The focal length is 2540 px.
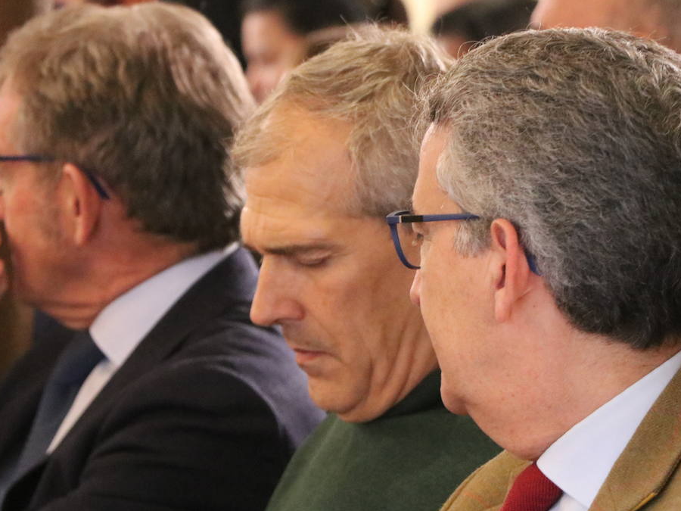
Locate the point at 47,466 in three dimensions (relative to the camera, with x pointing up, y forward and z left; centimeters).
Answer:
(-33, 401, 46)

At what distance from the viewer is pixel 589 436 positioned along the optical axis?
2.42 meters

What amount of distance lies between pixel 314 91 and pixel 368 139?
0.45 feet

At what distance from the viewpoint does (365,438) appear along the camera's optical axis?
11.4 ft

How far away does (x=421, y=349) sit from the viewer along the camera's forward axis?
11.3 feet

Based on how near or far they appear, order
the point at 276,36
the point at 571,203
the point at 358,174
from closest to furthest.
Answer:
the point at 571,203 < the point at 358,174 < the point at 276,36

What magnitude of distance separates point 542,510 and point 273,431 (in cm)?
133

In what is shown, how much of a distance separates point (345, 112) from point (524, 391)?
960mm

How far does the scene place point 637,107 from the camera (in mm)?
2315

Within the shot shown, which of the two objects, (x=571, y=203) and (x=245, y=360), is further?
(x=245, y=360)

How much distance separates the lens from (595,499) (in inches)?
91.8

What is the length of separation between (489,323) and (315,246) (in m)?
0.92

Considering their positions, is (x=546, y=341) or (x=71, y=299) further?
(x=71, y=299)

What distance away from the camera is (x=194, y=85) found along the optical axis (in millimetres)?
4469

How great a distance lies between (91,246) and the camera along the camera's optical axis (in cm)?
444

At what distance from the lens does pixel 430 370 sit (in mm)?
3458

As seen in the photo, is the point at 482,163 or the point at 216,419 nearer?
the point at 482,163

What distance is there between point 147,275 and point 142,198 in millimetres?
151

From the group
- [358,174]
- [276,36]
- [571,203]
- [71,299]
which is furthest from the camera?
[276,36]

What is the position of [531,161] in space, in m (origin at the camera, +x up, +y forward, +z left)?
(0.09, 2.35, -0.18)

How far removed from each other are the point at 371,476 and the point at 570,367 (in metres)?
0.97

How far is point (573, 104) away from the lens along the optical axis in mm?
2327

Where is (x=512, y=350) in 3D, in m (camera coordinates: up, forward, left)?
(-0.09, 2.48, -0.17)
